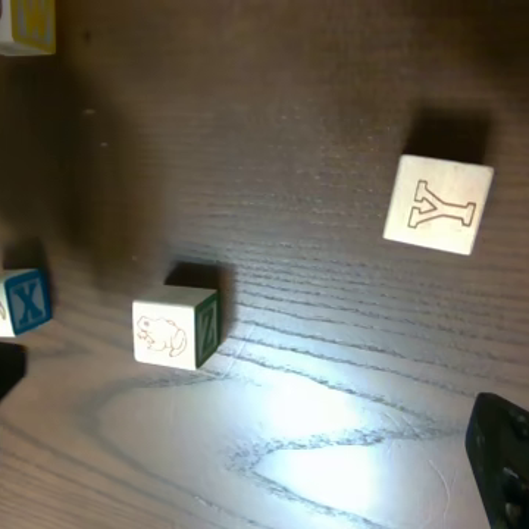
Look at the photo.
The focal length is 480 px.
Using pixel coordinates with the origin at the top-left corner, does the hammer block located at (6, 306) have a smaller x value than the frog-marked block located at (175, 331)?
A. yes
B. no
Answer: A. yes
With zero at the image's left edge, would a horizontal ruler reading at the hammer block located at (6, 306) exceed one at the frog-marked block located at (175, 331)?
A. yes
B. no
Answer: B. no
